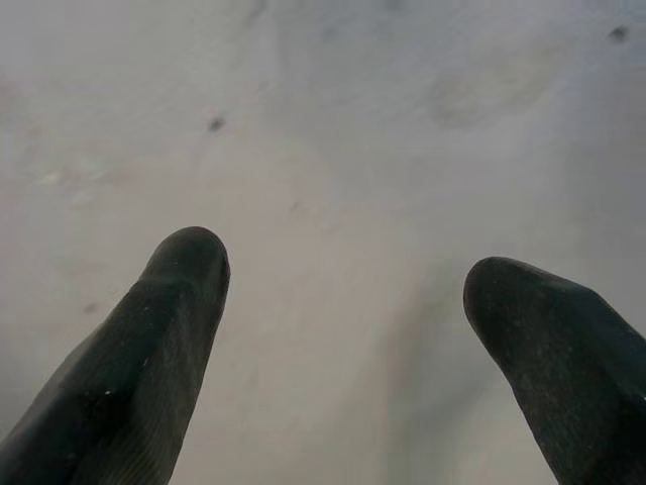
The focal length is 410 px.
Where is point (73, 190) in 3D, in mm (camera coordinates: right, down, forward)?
(-200, -41, 326)

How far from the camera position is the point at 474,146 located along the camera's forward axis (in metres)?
0.261

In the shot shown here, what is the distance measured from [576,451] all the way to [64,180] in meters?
0.362

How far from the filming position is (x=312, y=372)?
42.0 centimetres

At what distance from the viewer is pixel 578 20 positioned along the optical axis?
0.214 metres

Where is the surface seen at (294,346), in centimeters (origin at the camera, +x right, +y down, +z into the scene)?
(-3.0, 10.1, 39.9)

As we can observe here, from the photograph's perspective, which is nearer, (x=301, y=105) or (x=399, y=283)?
(x=301, y=105)

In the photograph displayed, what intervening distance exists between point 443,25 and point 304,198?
0.141m

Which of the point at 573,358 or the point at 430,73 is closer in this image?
the point at 573,358

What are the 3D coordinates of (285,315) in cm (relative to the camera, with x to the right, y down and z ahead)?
(-3.7, 6.8, 37.6)

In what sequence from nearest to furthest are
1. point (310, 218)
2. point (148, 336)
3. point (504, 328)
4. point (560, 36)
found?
point (148, 336) → point (504, 328) → point (560, 36) → point (310, 218)

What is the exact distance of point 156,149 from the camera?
11.54 inches

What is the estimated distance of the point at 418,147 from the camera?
0.872ft

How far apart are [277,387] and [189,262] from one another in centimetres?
38.9

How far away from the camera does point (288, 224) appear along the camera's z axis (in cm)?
31.6

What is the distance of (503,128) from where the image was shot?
25.2 cm

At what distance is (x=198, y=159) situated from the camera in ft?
0.963

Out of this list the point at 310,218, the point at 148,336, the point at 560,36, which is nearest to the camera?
the point at 148,336

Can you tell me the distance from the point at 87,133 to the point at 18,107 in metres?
0.048

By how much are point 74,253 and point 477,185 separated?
34.3cm

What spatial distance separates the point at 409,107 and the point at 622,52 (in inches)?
4.50

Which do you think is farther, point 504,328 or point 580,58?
point 580,58

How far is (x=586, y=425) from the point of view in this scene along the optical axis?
0.064 m
